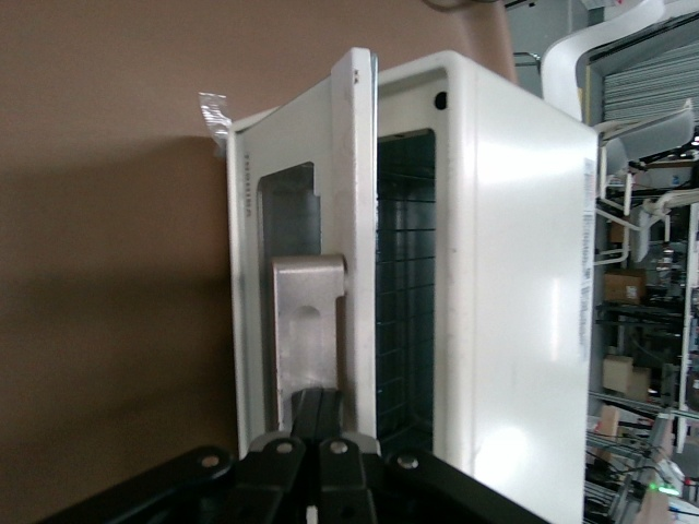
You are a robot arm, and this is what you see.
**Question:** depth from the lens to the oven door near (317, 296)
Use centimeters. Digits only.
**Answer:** 14.9

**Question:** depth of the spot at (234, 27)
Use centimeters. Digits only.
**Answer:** 32.4

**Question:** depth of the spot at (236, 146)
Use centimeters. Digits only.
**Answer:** 28.8

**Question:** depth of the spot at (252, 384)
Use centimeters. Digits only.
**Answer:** 29.5

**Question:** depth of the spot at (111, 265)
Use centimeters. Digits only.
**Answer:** 26.5

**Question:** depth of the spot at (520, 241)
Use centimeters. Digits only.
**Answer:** 21.3

